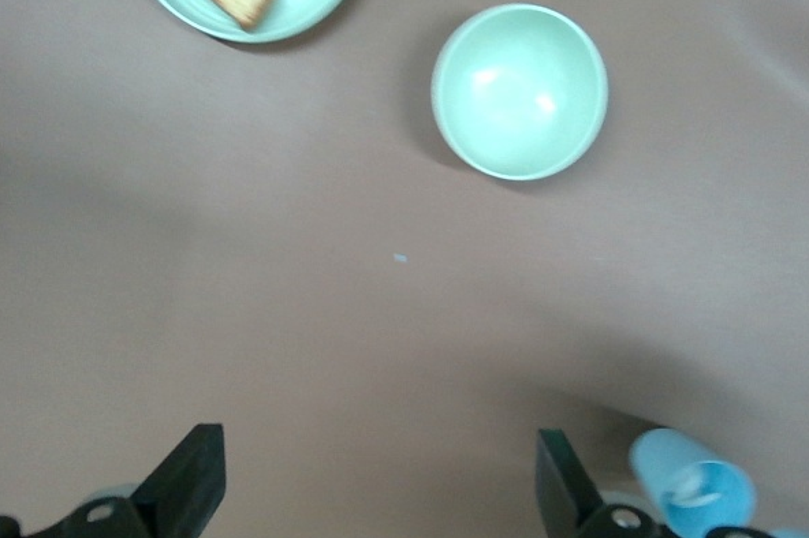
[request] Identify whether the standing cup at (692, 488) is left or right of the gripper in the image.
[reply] Right
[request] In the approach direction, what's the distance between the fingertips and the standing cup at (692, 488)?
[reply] Around 10.4 inches
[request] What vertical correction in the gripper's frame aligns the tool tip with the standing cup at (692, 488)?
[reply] Down by 6.1 inches
